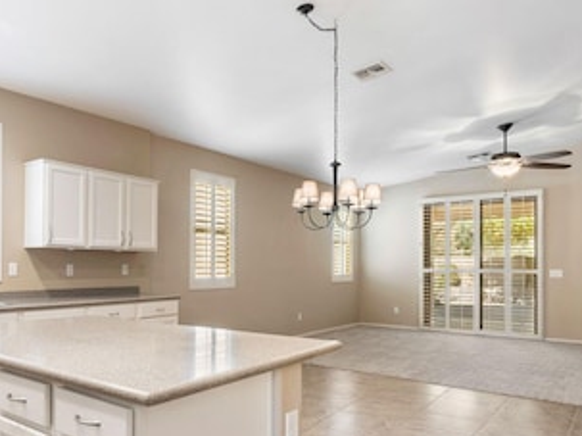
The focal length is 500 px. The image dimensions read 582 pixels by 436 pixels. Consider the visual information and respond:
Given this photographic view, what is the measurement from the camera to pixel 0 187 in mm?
4040

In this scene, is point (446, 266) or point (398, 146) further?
point (446, 266)

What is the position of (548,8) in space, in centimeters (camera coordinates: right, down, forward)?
(175, -146, 399)

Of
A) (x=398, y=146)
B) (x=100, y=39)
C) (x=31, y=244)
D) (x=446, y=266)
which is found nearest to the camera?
(x=100, y=39)

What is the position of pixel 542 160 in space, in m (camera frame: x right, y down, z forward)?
(3.02, -0.68, 6.84)

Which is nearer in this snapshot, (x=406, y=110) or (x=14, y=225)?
(x=14, y=225)

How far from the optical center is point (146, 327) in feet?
7.94

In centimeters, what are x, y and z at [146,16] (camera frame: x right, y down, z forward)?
(-99, -134, 331)

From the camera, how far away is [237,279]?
22.9 feet

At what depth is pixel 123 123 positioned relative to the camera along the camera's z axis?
17.4 ft

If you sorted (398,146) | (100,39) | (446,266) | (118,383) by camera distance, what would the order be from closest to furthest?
(118,383), (100,39), (398,146), (446,266)

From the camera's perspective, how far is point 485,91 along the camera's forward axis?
217 inches

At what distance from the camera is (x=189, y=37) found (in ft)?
12.0

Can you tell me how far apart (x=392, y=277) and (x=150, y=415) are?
8995mm

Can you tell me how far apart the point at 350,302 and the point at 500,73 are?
18.8ft

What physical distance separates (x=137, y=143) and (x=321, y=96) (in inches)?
82.0

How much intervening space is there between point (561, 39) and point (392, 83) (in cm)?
131

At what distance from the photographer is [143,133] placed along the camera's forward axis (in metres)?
5.60

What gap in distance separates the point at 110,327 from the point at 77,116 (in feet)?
10.3

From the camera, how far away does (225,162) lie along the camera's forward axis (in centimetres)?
697

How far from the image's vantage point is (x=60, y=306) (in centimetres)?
386

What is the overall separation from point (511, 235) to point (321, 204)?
5.76 m
